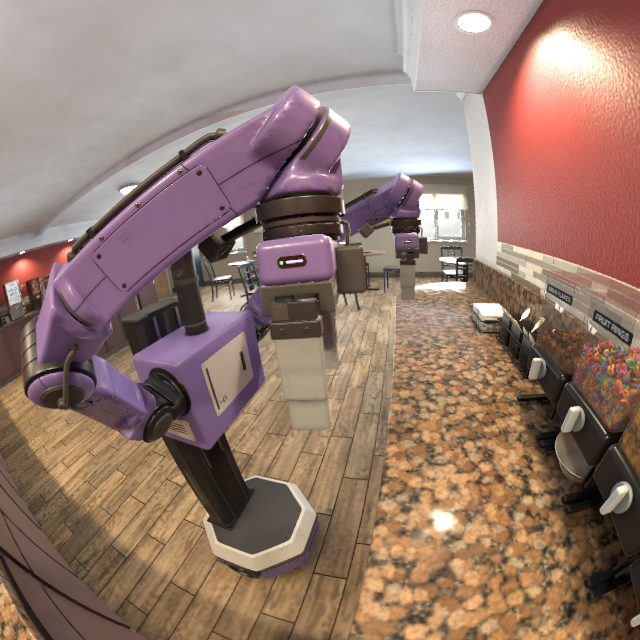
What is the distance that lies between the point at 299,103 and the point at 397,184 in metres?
0.390

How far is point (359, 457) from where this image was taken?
1.526 metres

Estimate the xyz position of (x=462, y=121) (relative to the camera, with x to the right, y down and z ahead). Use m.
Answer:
(1.407, -1.961, 1.946)

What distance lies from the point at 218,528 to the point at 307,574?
44.5 cm

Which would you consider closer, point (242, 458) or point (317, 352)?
point (317, 352)

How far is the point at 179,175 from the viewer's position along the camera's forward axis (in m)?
0.152

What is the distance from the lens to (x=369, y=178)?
5635 mm

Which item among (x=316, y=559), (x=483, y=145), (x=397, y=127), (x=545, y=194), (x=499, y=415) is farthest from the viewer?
(x=397, y=127)

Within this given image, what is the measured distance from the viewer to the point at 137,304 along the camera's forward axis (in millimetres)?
5492

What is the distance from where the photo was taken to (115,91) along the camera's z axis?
86.0cm

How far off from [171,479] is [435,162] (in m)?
5.368

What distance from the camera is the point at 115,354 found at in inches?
130.90

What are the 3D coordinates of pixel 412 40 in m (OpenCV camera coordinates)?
(0.391, -1.183, 0.674)

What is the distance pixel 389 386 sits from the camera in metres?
2.221

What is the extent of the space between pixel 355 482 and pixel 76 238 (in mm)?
6561

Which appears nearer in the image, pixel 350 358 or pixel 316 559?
pixel 316 559

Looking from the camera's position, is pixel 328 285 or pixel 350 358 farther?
pixel 350 358

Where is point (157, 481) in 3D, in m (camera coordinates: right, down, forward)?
(-1.045, 1.038, 1.329)

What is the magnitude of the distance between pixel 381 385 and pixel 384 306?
7.320 ft

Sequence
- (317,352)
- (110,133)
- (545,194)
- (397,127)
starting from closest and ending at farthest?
(317,352) < (545,194) < (110,133) < (397,127)

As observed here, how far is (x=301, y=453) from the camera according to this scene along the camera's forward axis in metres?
1.603

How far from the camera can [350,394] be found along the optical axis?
7.147 ft

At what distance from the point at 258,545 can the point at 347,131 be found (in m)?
1.230
